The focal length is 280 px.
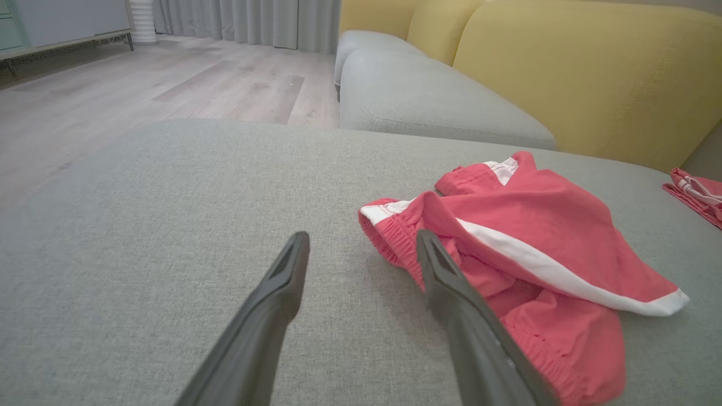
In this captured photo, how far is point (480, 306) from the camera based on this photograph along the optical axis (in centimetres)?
7.0

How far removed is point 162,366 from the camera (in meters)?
0.151

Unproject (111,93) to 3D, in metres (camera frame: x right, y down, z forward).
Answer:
(-1.376, -0.671, 1.456)

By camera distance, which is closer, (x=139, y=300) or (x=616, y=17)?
(x=139, y=300)

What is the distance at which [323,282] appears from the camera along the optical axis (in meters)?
0.203

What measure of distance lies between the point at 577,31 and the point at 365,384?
3.526 feet

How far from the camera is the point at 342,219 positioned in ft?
0.841

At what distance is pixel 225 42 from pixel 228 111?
8.288 ft

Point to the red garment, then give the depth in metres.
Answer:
(536,237), 0.209 metres

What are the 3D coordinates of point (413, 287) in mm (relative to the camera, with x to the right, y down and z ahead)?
(40, 55, 210)

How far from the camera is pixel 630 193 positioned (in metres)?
0.387

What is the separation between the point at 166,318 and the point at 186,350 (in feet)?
0.090

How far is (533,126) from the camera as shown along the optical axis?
0.767 metres

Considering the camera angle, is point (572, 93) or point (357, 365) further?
point (572, 93)

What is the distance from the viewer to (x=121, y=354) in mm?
152

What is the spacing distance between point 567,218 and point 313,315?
0.720 ft

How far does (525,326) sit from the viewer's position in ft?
0.545

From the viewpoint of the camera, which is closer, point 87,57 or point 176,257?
point 176,257
